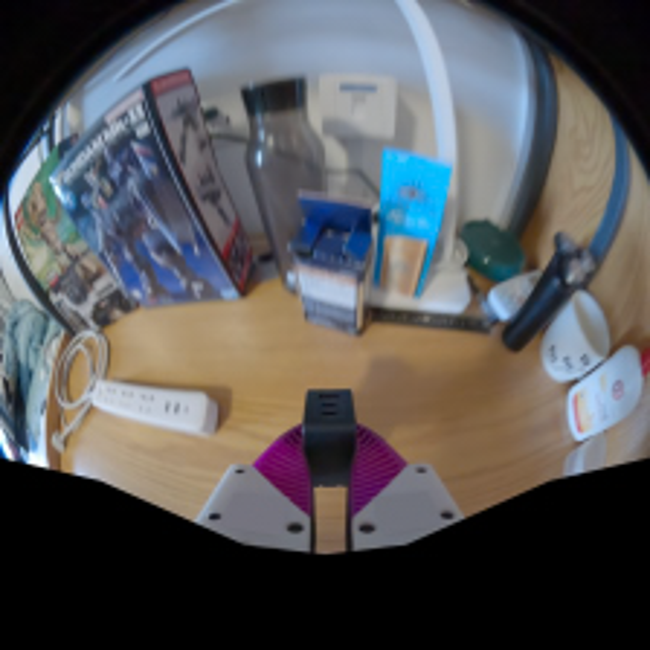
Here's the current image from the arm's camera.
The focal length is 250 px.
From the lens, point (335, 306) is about 24.8 cm away.
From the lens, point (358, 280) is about 20.6 cm away.
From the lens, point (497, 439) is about 20.2 cm away.
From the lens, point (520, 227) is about 32.5 cm away.
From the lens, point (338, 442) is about 11.7 cm away.
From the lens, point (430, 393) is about 24.2 cm away.
